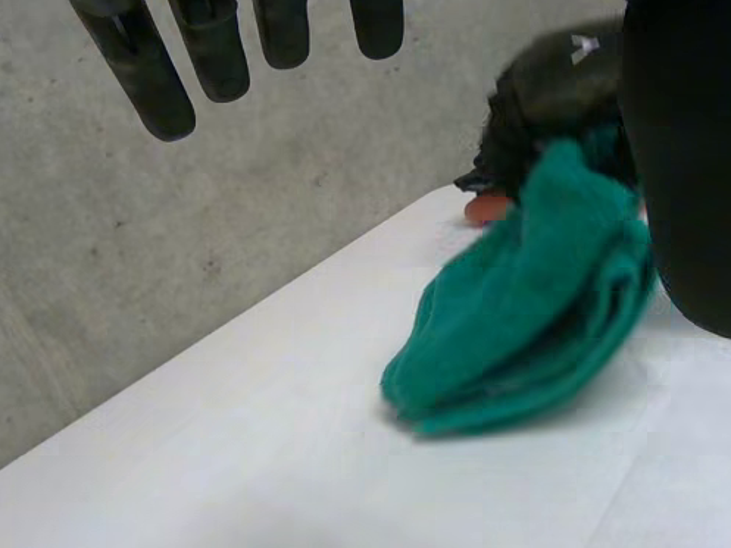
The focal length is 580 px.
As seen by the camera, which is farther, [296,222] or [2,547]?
[296,222]

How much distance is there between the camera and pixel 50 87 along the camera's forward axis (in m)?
0.604

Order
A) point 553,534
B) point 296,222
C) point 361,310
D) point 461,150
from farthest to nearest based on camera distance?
1. point 461,150
2. point 296,222
3. point 361,310
4. point 553,534

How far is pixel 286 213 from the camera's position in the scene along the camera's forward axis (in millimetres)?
802

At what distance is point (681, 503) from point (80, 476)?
1.528 ft

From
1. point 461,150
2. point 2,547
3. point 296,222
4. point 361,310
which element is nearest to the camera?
point 2,547

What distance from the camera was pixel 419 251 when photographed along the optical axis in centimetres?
71.9

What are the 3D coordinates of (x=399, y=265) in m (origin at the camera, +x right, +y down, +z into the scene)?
(0.041, -0.011, 0.701)

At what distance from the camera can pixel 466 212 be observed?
2.333 feet

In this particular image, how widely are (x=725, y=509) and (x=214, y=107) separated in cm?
66.3

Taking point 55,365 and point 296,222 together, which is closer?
point 55,365

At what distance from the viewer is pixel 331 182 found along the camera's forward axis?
0.849m

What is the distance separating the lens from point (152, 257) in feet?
2.238

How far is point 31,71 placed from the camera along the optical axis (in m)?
0.593

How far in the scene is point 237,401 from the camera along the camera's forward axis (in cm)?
52.7

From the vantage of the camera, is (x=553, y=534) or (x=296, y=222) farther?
(x=296, y=222)

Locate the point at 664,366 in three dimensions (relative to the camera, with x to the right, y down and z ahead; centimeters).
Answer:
(19.0, 5.9, 36.0)

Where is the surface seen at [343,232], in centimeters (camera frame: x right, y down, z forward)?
(-3.2, -6.2, 86.7)

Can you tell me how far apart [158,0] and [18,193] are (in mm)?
273

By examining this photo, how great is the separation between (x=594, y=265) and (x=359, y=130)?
619 mm

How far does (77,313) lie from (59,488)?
196 mm

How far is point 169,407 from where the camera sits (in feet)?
1.865

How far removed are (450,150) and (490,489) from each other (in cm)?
78.2
